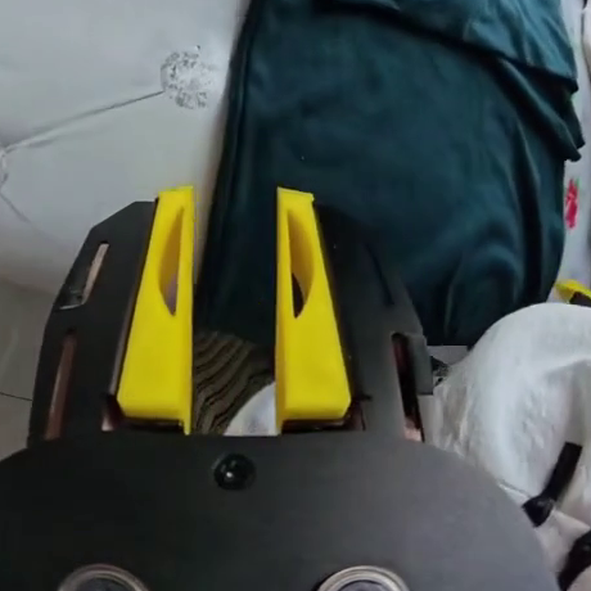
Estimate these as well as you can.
Which is closer to the camera if you compare the dark green long sleeve at (x=405, y=79) and the floral bed at (x=58, y=0)? Reply in plain English.
It's the floral bed.

Where along the depth axis is pixel (x=251, y=195), counting from the camera? Reply in plain English.
About 21.2 cm.

From the camera, how far is pixel (x=162, y=172)? Reply in plain English.
About 18.1 cm from the camera.

distance from camera to pixel (x=81, y=171)? Reply in plain English.
Depth: 15.9 cm.

In terms of depth, which comes first from the camera: pixel (x=183, y=179) or pixel (x=524, y=256)? Reply in plain English.
Pixel (x=183, y=179) is closest.

For this image, determine the depth of pixel (x=166, y=10). Reply in plain English.
15.7 cm from the camera.

